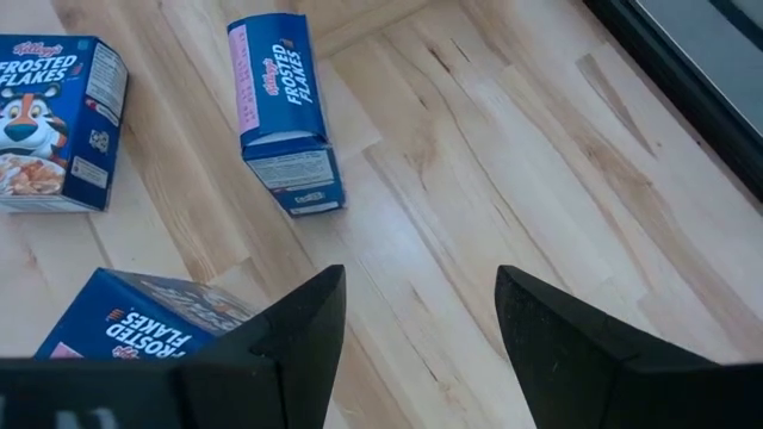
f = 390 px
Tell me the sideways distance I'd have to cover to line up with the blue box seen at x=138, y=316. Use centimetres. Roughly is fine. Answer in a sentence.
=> The left-right offset of the blue box seen at x=138, y=316 with respect to the end effector is 11 centimeters left.
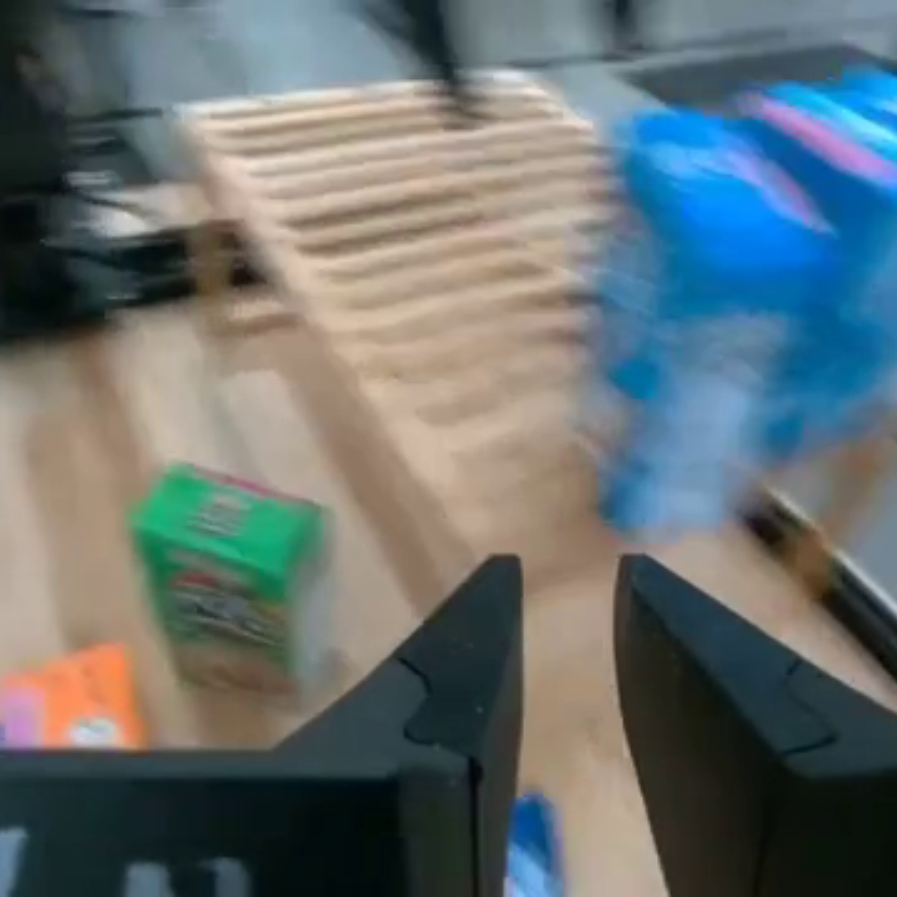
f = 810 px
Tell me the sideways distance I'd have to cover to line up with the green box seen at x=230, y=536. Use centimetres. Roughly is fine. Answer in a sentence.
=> The left-right offset of the green box seen at x=230, y=536 with respect to the end effector is 12 centimeters left.
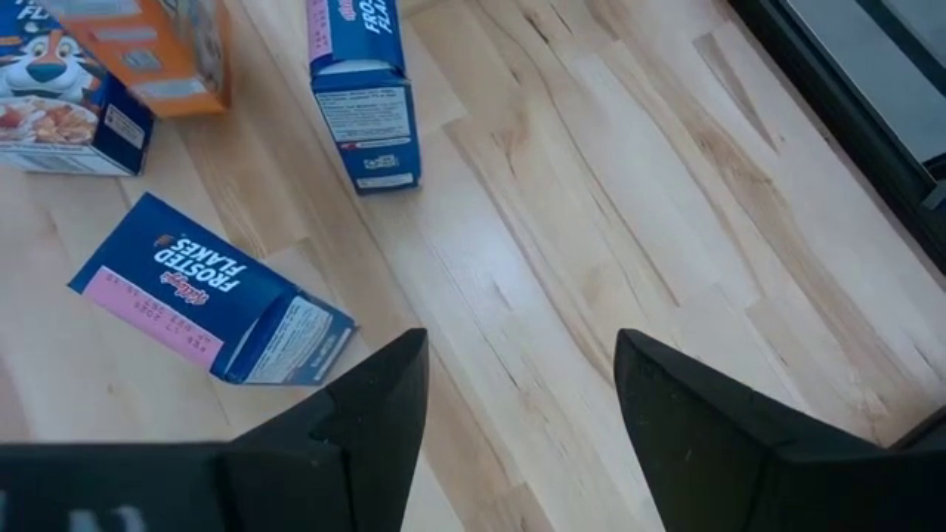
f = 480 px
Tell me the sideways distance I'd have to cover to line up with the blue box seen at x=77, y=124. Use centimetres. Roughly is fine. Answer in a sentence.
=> The left-right offset of the blue box seen at x=77, y=124 with respect to the end effector is 23 centimeters left.
